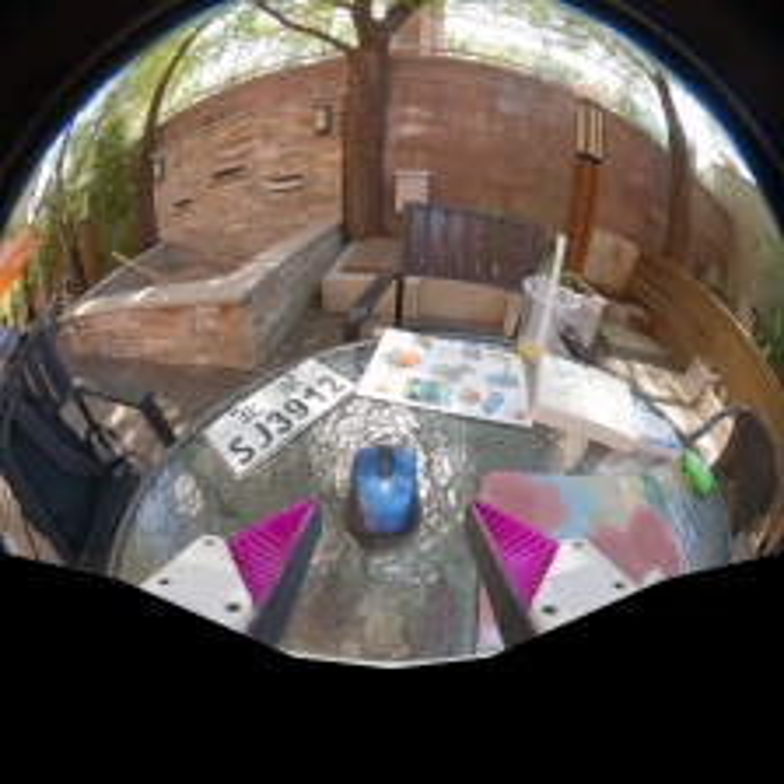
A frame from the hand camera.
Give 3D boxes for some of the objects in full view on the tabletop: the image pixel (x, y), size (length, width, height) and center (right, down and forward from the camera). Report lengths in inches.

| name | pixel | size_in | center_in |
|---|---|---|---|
| blue computer mouse | [383, 509] | [3.2, 2.2, 1.2] | [-0.3, 3.3, 9.7] |

